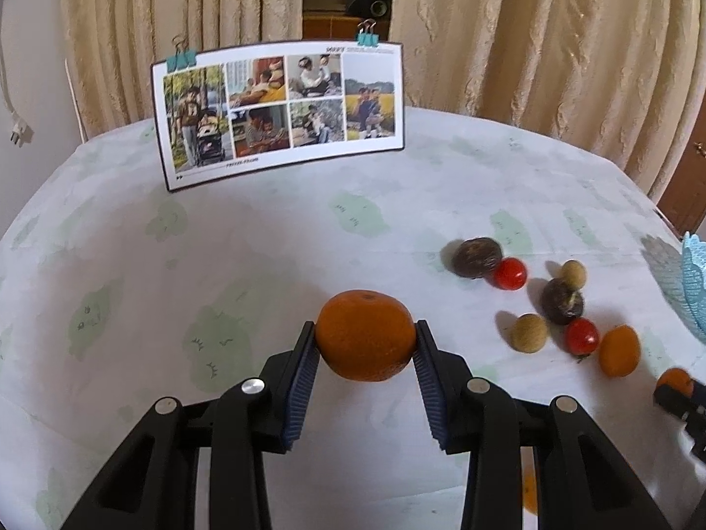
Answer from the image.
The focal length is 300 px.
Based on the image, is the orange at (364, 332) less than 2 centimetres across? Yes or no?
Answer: No.
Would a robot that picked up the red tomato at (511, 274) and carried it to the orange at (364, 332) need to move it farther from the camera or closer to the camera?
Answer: Closer.
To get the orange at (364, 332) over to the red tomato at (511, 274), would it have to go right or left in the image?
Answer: Right.
